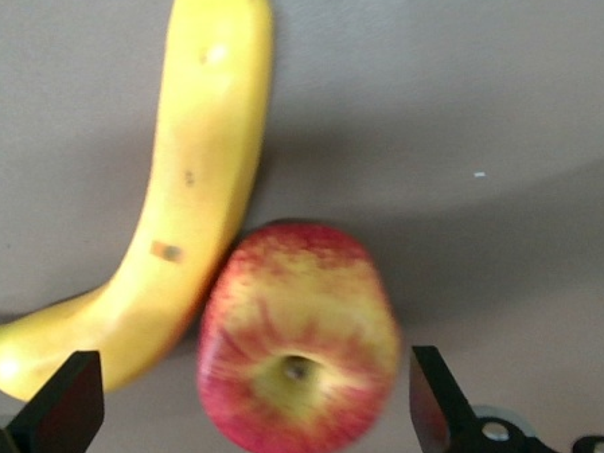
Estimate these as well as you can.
> Reading the image from left to right, which do you come to first, the banana seen at x=180, y=198 or the apple seen at x=297, y=339?
The banana.
> Suppose the robot picks up the apple seen at x=297, y=339, then the banana seen at x=180, y=198. Which way does its hand move between the picks, left or right?
Left.
> If you rotated this photo by 180 degrees, would the apple seen at x=297, y=339 be the higher of the two, compared with the banana seen at x=180, y=198?
Yes.
